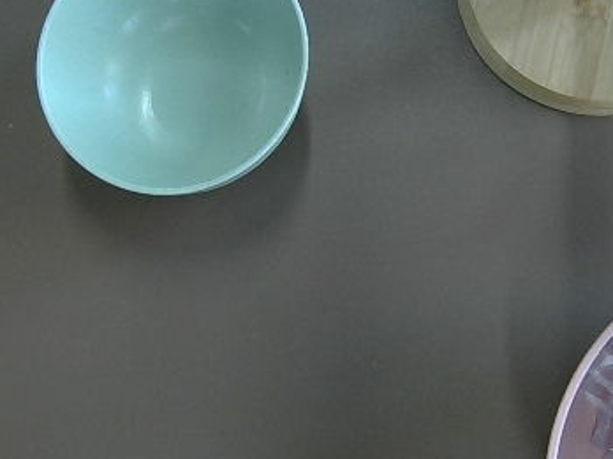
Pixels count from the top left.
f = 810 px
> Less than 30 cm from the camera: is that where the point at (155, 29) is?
No
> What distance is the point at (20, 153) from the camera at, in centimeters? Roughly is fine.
46
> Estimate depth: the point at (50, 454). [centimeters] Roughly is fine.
43
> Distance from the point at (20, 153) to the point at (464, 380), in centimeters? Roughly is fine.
27
